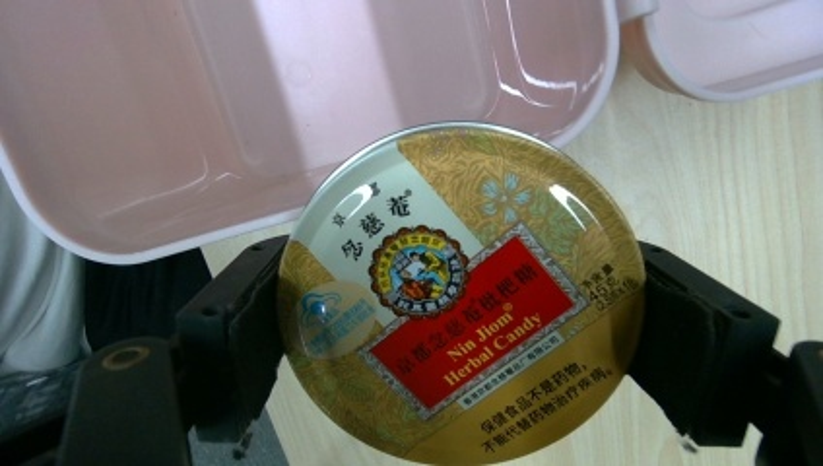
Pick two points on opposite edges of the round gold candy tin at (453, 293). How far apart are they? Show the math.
Physical size: about 6.2 cm
Edges: (280, 293), (643, 293)
Size in the image = 643 - 280 = 363 px
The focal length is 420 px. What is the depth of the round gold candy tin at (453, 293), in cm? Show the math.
Depth = focal length * physical size / size in the image = 420 * 6.2 / 363 = 7.2 cm
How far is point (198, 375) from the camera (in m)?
0.06
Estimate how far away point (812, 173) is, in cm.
23.6
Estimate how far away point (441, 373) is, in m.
0.07
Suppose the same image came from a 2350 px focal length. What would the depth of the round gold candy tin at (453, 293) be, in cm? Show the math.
Depth = focal length * physical size / size in the image = 2350 * 6.2 / 363 = 40.1 cm
